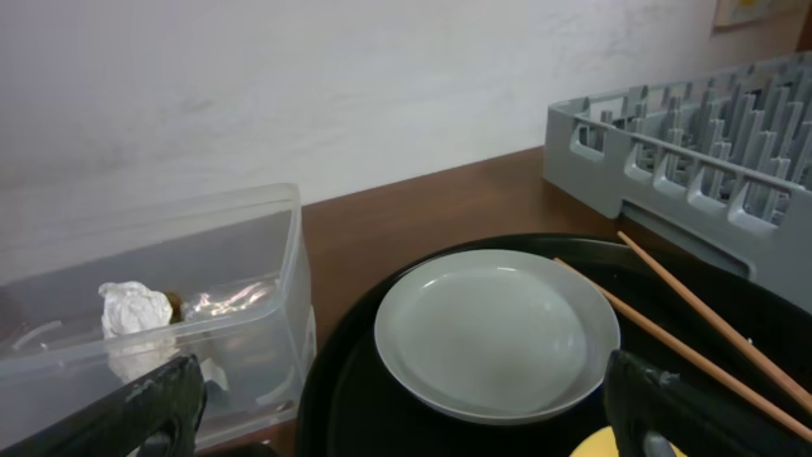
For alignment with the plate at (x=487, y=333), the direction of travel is right.
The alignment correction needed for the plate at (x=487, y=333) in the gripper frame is 7 centimetres to the right and 16 centimetres down.
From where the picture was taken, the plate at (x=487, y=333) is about 34 centimetres away.
